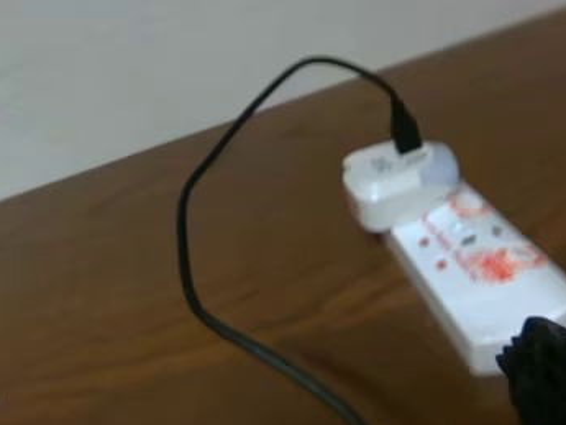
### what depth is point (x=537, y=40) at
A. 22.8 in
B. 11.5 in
A

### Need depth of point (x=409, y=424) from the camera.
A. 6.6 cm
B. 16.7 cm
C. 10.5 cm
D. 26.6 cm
D

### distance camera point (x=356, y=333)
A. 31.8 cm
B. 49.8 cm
A

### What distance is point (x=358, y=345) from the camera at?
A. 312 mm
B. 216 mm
A

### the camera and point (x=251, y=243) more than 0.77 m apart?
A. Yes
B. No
B

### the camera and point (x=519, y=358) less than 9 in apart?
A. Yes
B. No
A

